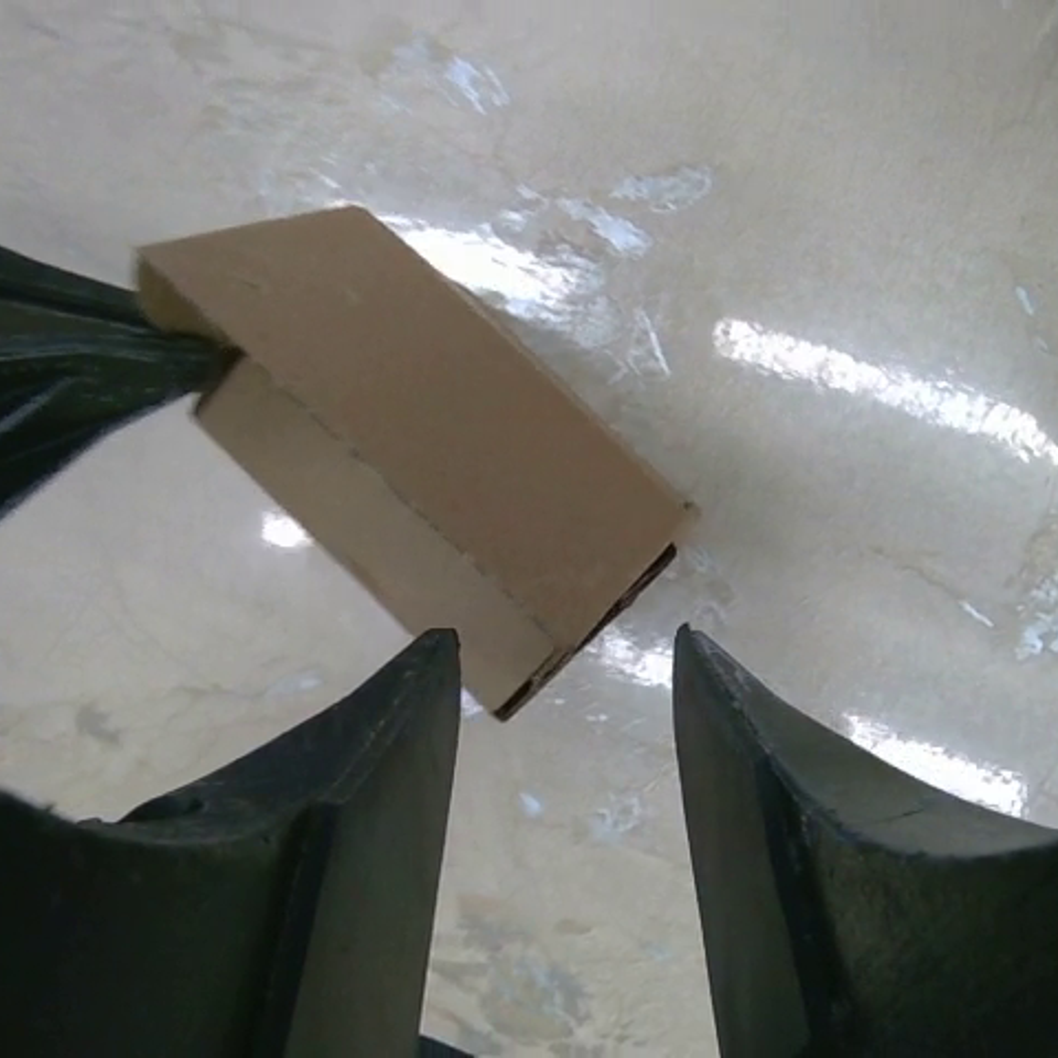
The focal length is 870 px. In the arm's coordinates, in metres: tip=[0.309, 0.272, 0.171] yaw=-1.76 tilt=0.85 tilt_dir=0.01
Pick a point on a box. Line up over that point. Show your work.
Box: pixel (393, 419)
Going straight down, the gripper lands at: (565, 644)
Error right in the picture ≈ -0.034 m
Error up in the picture ≈ 0.040 m
Picture right, in the arm's axes = (cos(yaw), sin(yaw)) = (cos(-1.76), sin(-1.76)) = (-0.188, -0.982)
Picture up, in the arm's axes = (-sin(yaw), cos(yaw)) = (0.982, -0.188)
Move = error right × picture right + error up × picture up = -0.034 × (-0.188, -0.982) + 0.040 × (0.982, -0.188) = (0.046, 0.026) m
New position = tip + move = (0.309, 0.272) + (0.046, 0.026) = (0.355, 0.298) m
Distance to move = √(0.046² + 0.026²) = 0.053 m
Lined up before moving (within 0.02 m)? 0.053 ≥ 0.02, so no
